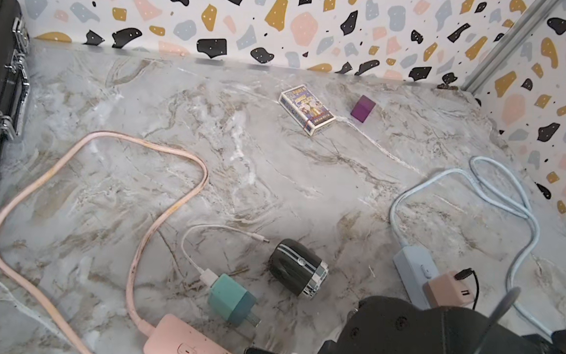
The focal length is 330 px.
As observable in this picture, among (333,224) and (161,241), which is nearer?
(161,241)

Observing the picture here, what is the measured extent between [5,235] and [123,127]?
19.3cm

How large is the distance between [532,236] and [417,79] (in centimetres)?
40.9

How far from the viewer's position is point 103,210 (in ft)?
1.22

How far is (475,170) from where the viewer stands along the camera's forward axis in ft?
2.26

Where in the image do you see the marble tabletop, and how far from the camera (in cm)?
[247, 162], 49.5 cm

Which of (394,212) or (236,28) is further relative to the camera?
(236,28)

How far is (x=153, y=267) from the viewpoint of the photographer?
1.162ft

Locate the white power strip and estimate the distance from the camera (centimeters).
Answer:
(413, 265), 45.5 centimeters

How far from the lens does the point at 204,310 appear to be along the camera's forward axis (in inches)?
13.61

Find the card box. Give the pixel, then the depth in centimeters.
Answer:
(306, 108), 58.7 centimeters

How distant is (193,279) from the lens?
363 mm

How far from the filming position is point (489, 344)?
0.12m

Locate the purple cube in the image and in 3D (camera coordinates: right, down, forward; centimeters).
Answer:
(362, 108), at (14.2, -11.1, 64.3)

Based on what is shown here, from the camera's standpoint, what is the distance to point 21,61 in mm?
408

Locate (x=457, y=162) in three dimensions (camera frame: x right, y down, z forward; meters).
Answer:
(0.336, -0.021, 0.689)

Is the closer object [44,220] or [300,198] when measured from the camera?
[44,220]

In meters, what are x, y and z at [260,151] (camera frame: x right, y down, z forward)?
(-0.037, -0.034, 0.519)

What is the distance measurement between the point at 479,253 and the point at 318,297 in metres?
0.31

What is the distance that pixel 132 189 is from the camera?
0.40 meters

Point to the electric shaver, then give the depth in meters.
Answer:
(298, 268), 0.379 meters

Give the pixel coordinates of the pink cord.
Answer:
(6, 211)

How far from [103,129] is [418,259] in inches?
18.14
